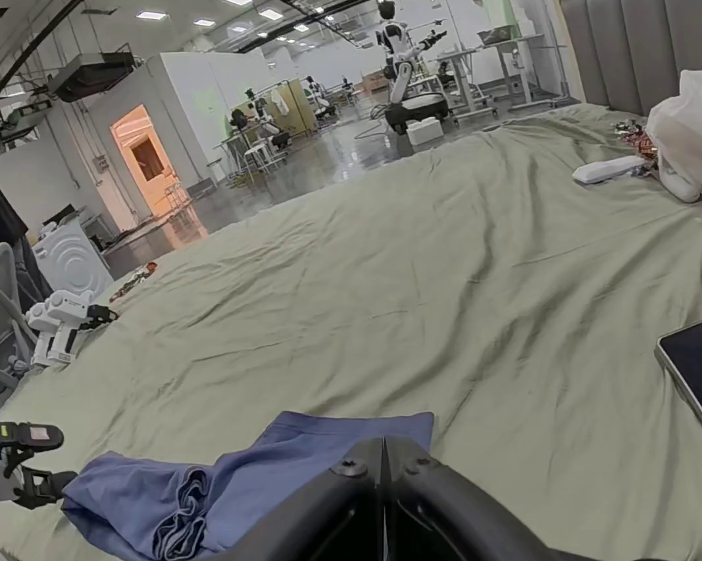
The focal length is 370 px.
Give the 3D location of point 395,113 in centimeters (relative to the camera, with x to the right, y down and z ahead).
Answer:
(47.1, -186.8, 389.1)

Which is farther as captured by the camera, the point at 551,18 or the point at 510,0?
the point at 510,0

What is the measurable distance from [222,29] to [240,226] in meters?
7.462

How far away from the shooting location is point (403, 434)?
30.7 cm

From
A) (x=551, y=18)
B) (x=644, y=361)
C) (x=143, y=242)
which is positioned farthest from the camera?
(x=143, y=242)

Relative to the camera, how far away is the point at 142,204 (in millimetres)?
7016

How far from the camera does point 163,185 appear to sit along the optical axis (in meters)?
6.986

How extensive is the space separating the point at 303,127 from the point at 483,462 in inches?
289.68

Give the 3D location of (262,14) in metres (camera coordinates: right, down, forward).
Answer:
(-1.903, -5.294, 6.191)

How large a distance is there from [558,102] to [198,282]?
3.533 m

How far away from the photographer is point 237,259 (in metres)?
0.899

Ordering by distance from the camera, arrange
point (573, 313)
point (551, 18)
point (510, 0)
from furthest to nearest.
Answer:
point (510, 0) → point (551, 18) → point (573, 313)

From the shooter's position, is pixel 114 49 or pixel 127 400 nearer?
pixel 127 400

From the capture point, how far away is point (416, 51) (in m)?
3.517

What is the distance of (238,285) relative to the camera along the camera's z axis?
74.9cm

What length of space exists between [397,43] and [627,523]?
14.207 feet

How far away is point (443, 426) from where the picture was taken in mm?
298

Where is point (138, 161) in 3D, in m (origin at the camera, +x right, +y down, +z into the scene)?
(-4.490, -2.444, 6.831)

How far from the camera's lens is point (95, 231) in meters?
6.558

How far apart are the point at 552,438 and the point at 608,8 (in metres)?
0.979

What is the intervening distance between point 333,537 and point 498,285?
1.318ft

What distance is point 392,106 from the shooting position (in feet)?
12.906

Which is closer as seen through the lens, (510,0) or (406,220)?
(406,220)
